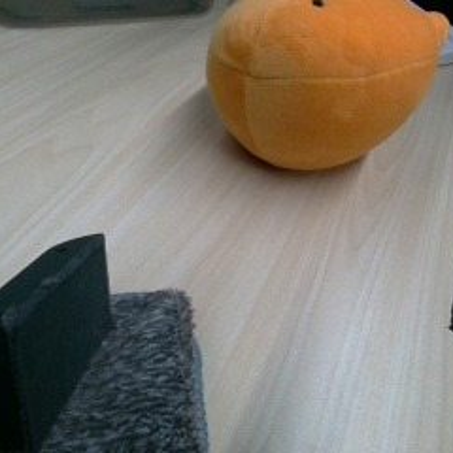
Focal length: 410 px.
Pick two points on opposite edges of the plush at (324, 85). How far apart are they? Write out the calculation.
True size ≈ 12.1 cm
Endpoints: (208, 85), (429, 85)
Apparent size = 429 - 208 = 221 px
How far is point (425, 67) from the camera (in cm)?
21.7
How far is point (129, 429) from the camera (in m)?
0.125
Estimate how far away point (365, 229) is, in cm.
24.5
